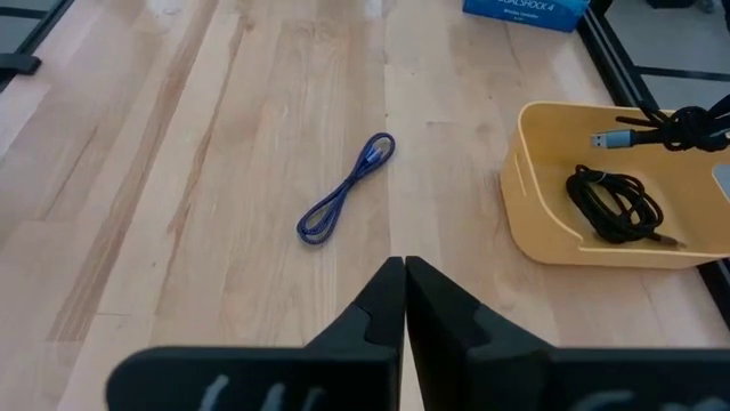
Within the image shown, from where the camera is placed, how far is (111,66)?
431mm

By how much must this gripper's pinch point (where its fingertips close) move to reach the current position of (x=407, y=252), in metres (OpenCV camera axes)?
(0.026, 0.022, 0.226)

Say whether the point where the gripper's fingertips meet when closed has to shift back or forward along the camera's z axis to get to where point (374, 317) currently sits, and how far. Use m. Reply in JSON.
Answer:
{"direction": "back", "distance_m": 0.042}

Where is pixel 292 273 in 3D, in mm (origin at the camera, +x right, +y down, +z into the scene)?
(-63, 55, 314)

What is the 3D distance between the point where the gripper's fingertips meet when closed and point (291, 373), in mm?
76

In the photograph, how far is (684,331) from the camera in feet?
1.036

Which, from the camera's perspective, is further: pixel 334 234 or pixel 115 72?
pixel 115 72

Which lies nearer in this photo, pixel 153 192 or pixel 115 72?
pixel 153 192

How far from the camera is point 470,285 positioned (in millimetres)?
322

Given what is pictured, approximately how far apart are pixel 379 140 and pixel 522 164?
153 mm

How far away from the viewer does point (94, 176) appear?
1.145ft

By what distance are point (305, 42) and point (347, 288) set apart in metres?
0.341

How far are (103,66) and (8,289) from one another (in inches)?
10.70

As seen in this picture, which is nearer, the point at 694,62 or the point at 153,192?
the point at 153,192

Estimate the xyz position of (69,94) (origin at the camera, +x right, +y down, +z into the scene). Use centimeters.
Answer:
(-32.7, -12.5, 40.2)

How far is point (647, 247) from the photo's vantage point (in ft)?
1.162

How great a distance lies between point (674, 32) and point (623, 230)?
250.3 cm

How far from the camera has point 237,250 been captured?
12.62 inches

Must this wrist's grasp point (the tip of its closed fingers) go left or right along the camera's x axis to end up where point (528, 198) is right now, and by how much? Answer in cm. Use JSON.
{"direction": "right", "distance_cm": 12.4}

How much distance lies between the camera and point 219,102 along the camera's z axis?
414 millimetres

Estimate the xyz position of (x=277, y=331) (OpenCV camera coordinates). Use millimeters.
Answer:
(-69, 96, 288)

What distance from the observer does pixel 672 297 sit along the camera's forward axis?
0.333 meters

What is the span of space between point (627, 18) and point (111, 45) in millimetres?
2623

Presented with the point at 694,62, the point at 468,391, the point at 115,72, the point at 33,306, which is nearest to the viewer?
the point at 468,391

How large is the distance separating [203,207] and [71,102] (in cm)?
21.2

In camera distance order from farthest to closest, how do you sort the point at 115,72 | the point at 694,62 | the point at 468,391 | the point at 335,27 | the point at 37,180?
1. the point at 694,62
2. the point at 335,27
3. the point at 115,72
4. the point at 37,180
5. the point at 468,391

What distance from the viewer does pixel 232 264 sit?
0.314 m
